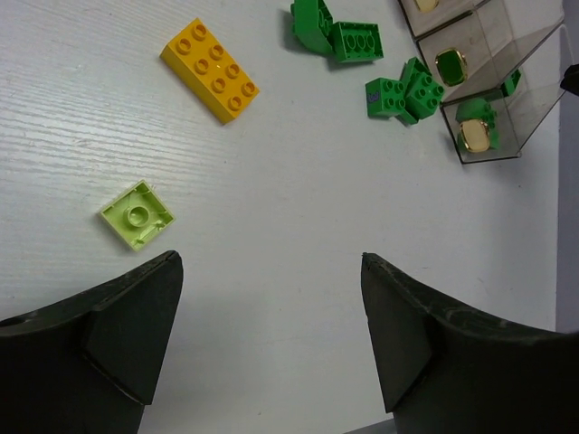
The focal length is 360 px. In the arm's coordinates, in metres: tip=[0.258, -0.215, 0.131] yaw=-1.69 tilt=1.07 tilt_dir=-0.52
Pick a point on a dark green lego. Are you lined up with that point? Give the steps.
Dark green lego: at (356, 40)
Where the gripper would land, going straight down: (176, 252)
Offset right in the picture ≈ 0.148 m
Offset up in the picture ≈ 0.189 m
Picture right, in the arm's axes = (cos(yaw), sin(yaw)) = (cos(-1.69), sin(-1.69)) = (-0.119, -0.993)
Picture up, in the arm's axes = (-sin(yaw), cos(yaw)) = (0.993, -0.119)
Move = offset right × picture right + offset up × picture up = 0.148 × (-0.119, -0.993) + 0.189 × (0.993, -0.119) = (0.170, -0.169) m
Goal = tip + move = (0.258, -0.215) + (0.170, -0.169) = (0.428, -0.384) m
Distance to move = √(0.170² + (-0.169)²) = 0.240 m
Lined up (within 0.02 m)? 0.240 ≥ 0.02, so no
